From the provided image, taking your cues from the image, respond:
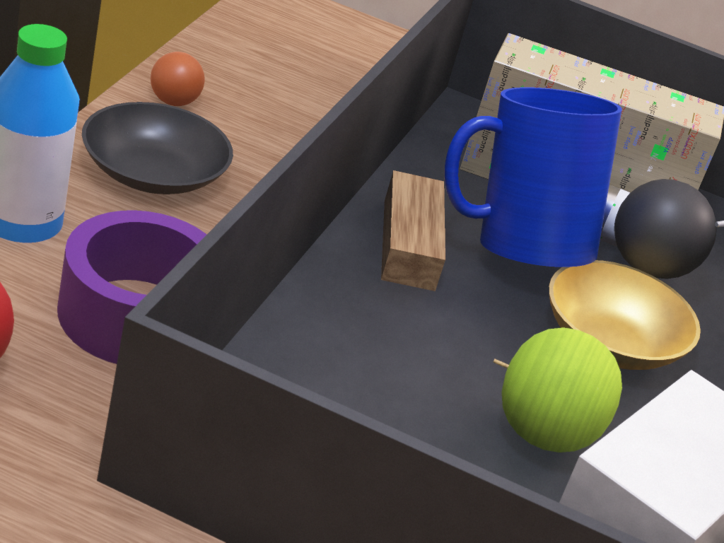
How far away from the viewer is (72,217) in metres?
1.020

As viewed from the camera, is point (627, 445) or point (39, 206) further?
point (39, 206)

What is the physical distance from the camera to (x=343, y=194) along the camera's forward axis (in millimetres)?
1085

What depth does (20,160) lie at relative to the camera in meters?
0.946

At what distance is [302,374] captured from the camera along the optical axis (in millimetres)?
937

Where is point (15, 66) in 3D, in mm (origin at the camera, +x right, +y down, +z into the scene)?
(-220, -130, 928)

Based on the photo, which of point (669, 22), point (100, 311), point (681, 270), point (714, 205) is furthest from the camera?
point (669, 22)

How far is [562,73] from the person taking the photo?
1.137 m

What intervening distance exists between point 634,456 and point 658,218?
0.281m

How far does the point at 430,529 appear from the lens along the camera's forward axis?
29.53 inches

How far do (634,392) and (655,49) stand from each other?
0.341m

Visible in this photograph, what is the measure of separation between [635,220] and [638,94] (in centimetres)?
13.6

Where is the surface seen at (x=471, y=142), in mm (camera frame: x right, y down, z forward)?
(87, -103, 1171)

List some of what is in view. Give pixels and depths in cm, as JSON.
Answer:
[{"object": "mug", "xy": [542, 175], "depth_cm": 101.9}, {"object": "ball", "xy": [177, 78], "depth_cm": 114.2}]

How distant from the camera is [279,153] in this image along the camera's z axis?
1.149m

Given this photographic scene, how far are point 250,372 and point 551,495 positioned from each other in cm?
24.7

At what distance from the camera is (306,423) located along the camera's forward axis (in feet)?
2.448
